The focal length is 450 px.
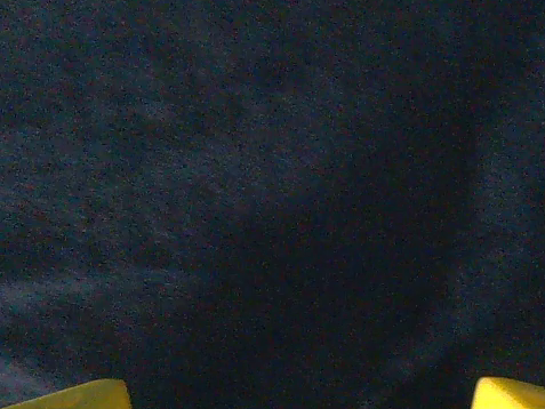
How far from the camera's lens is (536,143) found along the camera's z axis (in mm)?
122

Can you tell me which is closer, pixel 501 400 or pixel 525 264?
pixel 501 400

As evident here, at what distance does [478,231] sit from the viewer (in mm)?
125

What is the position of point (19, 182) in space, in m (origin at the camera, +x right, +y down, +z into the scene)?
(-0.072, -0.006, 0.131)

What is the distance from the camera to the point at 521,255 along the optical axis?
4.88 inches

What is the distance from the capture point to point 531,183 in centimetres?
12.3

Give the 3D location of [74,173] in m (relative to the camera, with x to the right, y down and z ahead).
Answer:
(-0.056, -0.009, 0.130)

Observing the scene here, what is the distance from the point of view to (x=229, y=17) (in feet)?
0.407

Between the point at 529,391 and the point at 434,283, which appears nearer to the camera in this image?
the point at 529,391

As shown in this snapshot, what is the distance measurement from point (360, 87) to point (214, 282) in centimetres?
6.8

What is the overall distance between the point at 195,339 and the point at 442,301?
0.073m

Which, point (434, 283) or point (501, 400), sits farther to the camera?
point (434, 283)

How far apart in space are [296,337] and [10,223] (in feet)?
0.292

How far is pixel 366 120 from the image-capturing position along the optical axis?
0.407 feet

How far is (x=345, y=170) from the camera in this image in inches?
4.93

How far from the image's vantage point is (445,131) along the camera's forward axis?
0.123 metres

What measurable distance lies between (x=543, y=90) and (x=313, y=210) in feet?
0.233

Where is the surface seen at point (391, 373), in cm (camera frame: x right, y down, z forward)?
(3.5, 4.9, 12.6)

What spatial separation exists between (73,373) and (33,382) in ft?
0.043

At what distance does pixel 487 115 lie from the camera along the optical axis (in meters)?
0.122

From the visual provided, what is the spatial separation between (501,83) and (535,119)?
0.55 inches
